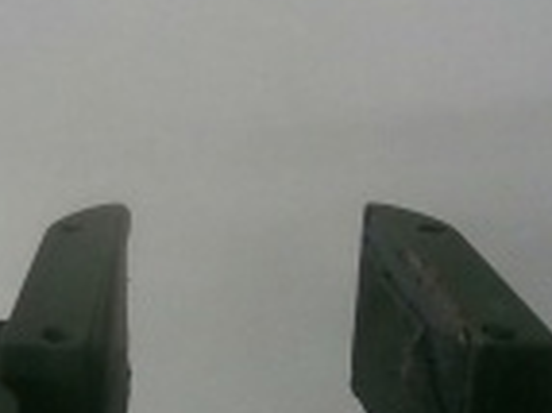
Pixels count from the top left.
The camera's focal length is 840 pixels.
The 3D distance between point [225, 384] and point [191, 94] comes to 7.3 cm.
Point [225, 384] has a depth from the camera of 15.2 cm.
The picture puts point [202, 349] at a depth of 15.7 cm.
The scene depth at point [55, 210] is 18.7 cm.
By my estimate, point [191, 94] is 19.5 cm from the camera.
Point [144, 279] sits 16.9 cm from the camera.
Taking depth into account, point [276, 357] and point [144, 279] are 3.4 cm apart.
Measured from the camera, point [465, 137] is 16.7 cm away.
